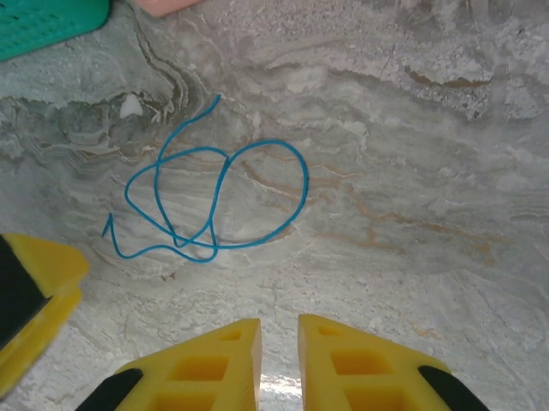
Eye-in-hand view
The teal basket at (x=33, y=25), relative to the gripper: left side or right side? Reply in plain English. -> Should be left.
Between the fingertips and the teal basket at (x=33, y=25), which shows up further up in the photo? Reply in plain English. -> The teal basket at (x=33, y=25) is further up in the photo.
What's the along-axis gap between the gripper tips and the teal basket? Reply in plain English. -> About 0.204m, forward only.
